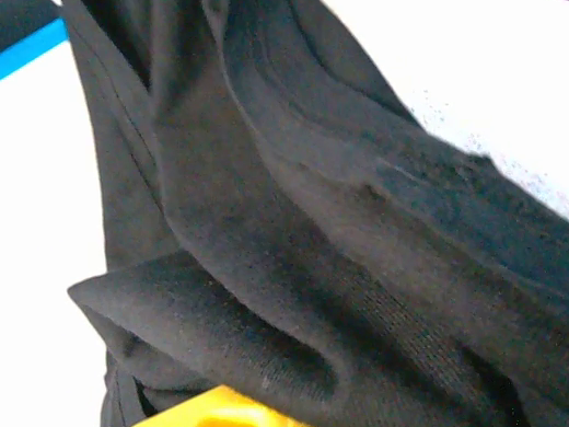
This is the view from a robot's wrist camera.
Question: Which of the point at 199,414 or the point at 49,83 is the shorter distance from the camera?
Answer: The point at 199,414

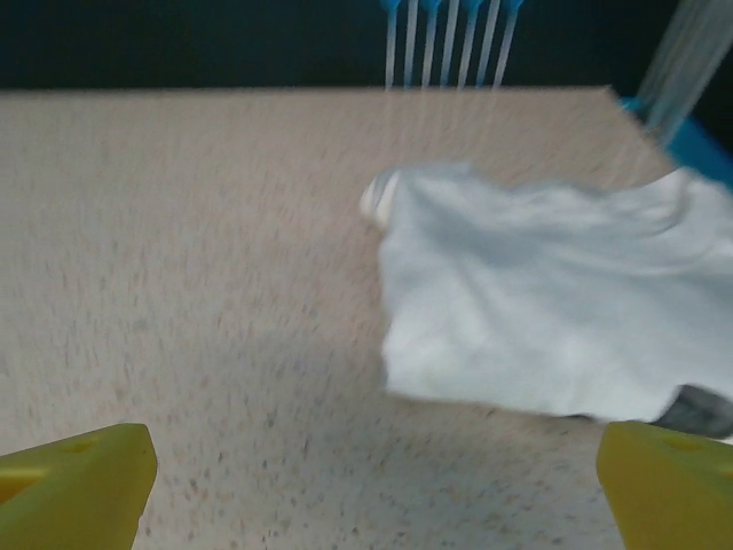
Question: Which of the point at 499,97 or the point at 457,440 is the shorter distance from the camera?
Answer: The point at 457,440

